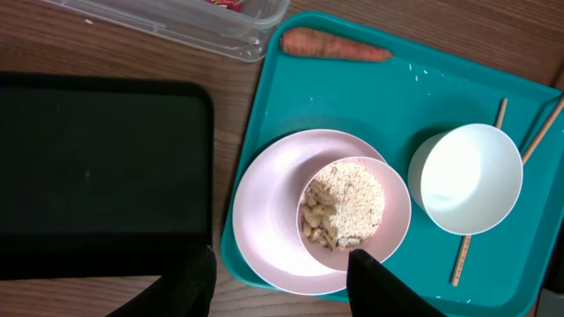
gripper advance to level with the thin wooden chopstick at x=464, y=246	203 millimeters
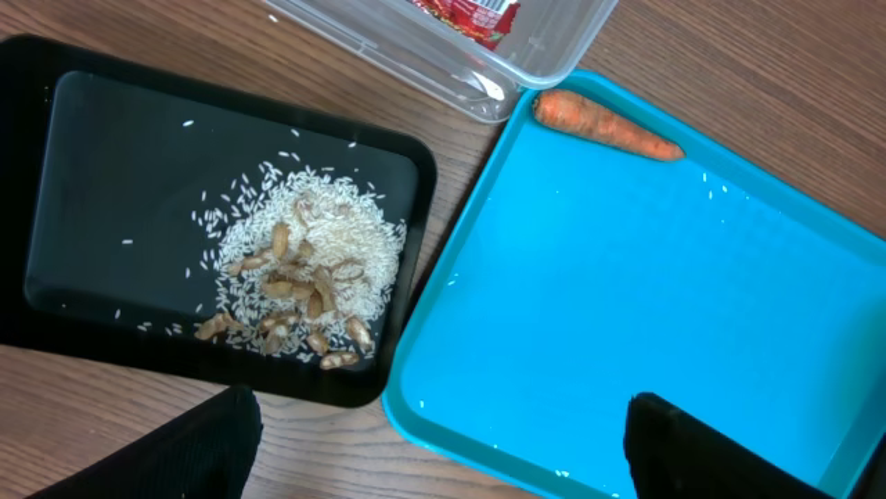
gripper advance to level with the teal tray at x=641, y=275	240 millimeters
